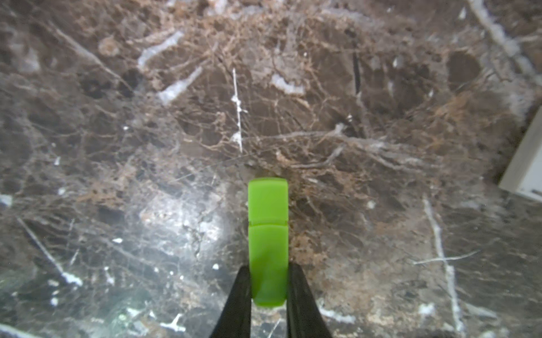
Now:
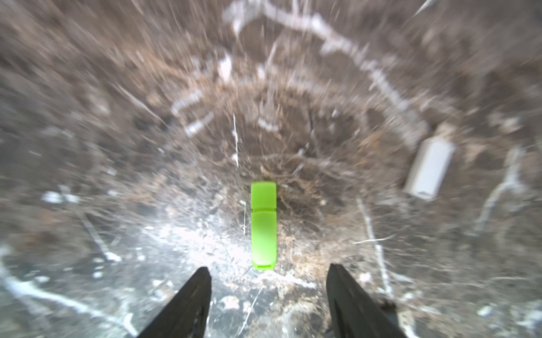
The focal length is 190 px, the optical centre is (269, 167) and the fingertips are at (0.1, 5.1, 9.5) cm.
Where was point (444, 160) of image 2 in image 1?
out of view
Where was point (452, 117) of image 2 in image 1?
out of view
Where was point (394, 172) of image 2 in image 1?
[486, 157]
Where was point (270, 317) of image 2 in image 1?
out of view
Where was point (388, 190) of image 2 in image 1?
[474, 186]
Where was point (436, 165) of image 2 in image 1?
out of view
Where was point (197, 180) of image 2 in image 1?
[182, 173]
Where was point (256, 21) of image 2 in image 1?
out of view
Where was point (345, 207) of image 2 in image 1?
[404, 212]
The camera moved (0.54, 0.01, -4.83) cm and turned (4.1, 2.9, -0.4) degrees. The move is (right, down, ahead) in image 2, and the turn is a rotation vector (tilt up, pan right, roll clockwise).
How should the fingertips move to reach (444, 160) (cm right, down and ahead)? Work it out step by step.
In image 1: out of view, so can't triangulate
Estimated depth ≈ 14.1 cm
Right of the camera = (x - centre x) * depth / focal length = (444 - 269) * 14.1 / 190 = 13.0 cm
Down from the camera = (y - centre y) * depth / focal length = (160 - 167) * 14.1 / 190 = -0.5 cm
From the fingertips = (right, down, depth) - fingertips = (13.0, -0.5, 14.1) - (0.1, 5.1, 9.5) = (12.9, -5.6, 4.6) cm
Would the fingertips close on that exact spot? no
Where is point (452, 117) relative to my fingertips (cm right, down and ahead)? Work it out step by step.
In image 1: out of view, so can't triangulate
Estimated depth ≈ 14.6 cm
Right of the camera = (x - centre x) * depth / focal length = (452 - 269) * 14.6 / 190 = 14.1 cm
Down from the camera = (y - centre y) * depth / focal length = (117 - 167) * 14.6 / 190 = -3.8 cm
From the fingertips = (right, down, depth) - fingertips = (14.1, -3.8, 14.6) - (0.1, 5.1, 9.5) = (14.0, -8.9, 5.1) cm
Would the fingertips close on that exact spot? no
